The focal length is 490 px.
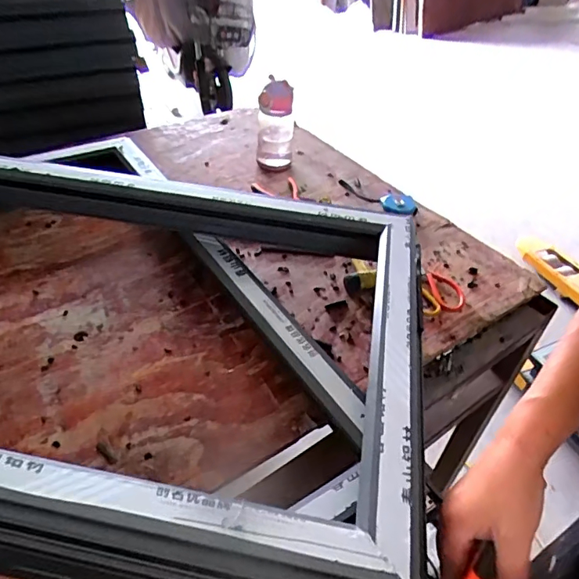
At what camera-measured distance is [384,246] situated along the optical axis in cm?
64.4

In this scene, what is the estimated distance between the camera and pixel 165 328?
2.367 ft

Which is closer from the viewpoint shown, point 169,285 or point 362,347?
point 362,347

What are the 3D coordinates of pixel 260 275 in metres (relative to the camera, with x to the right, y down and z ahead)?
(-0.048, -0.023, 0.818)

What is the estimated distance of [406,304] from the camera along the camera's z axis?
553mm

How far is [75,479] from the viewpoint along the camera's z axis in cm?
38.3

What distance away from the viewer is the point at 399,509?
37.9cm

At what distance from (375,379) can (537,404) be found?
142 mm

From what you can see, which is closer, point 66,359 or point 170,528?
point 170,528

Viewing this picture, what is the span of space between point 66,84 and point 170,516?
1515 millimetres

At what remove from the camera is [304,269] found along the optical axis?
84.2 centimetres

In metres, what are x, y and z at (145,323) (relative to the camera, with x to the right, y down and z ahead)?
(-0.215, 0.051, 0.723)

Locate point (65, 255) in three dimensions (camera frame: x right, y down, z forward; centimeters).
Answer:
(-38.2, -5.8, 82.7)

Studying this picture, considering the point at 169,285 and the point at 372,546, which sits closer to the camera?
the point at 372,546

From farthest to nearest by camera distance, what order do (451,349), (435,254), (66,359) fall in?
(435,254), (451,349), (66,359)

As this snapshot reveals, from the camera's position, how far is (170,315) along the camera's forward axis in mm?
741

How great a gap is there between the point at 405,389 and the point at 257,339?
0.297 m

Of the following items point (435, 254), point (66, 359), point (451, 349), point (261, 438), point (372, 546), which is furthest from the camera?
point (435, 254)

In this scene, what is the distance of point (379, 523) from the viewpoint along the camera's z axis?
0.373 meters

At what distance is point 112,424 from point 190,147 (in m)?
0.762

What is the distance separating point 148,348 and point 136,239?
0.270 m

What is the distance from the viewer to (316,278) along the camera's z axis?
32.43 inches

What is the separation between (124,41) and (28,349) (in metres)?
1.266
